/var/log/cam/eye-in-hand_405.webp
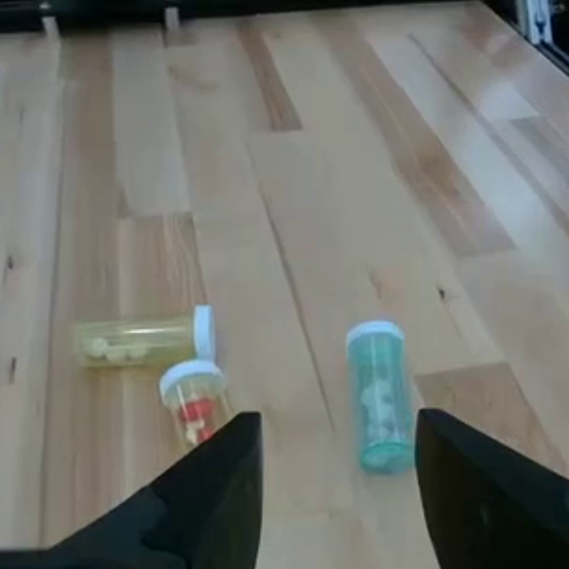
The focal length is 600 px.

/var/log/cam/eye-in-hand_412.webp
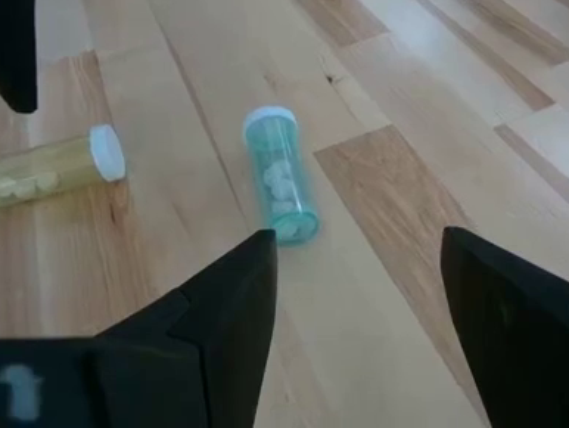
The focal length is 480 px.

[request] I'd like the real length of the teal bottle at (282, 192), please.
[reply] about 6.5 cm
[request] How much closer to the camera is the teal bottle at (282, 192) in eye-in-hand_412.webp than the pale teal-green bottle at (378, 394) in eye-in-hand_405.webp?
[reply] 4.7 cm
